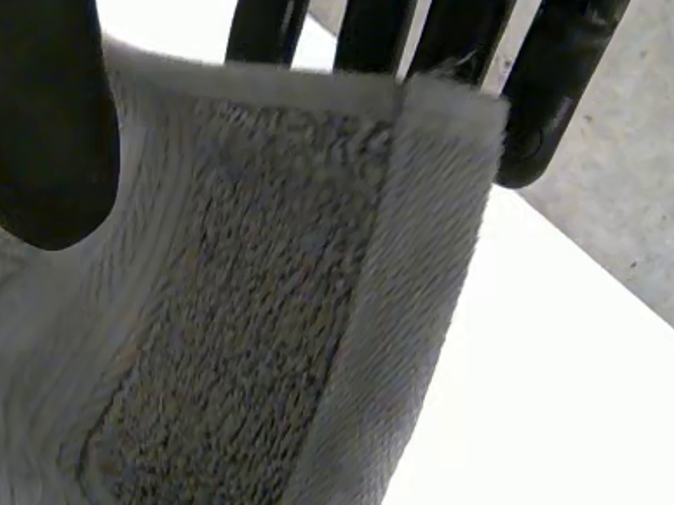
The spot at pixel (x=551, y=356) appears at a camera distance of 17.9 inches.
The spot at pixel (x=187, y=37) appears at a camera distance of 19.5 inches.
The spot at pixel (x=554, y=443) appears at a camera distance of 16.0 inches.
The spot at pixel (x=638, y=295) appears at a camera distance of 22.7 inches.
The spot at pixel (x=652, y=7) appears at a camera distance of 20.6 inches.
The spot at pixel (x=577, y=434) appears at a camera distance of 16.6 inches.
